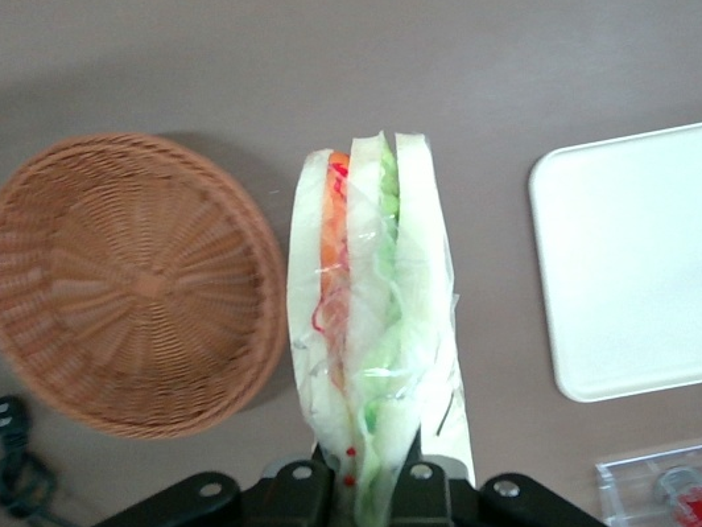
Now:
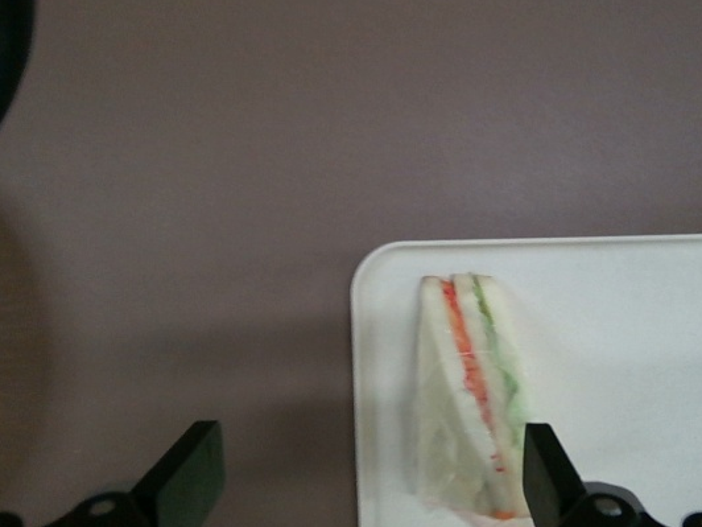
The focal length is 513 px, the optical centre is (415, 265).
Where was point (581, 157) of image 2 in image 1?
[677, 67]
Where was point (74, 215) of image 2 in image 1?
hidden
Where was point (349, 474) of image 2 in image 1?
[539, 305]
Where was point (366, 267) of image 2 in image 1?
[538, 167]
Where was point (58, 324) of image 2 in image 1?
hidden
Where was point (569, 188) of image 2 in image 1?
[670, 90]
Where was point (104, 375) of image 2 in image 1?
hidden
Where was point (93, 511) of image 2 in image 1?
on the gripper
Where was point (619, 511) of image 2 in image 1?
on the gripper
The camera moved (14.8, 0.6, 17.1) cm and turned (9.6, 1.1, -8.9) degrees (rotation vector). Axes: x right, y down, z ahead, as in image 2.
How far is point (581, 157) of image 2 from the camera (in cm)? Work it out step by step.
Same point in image 1: (677, 67)
Lens distortion: small
Without the rotation = (677, 67) rotated by (-9.6, -1.1, 8.9) degrees = (674, 201)
Disparity in x = 674 - 581 = 93 px
Pixels from centre = 674 - 415 = 259 px
Depth = (focal length × move right - pixels from centre × move ahead) / disparity = (513 × 14.8 - 259 × 17.1) / 93 = (7592.4 - 4428.9) / 93 = 3163.5 / 93 = 34.0 cm
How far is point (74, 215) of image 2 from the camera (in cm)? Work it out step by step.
Same point in image 1: hidden, so can't triangulate
Depth ≈ 33.9 cm
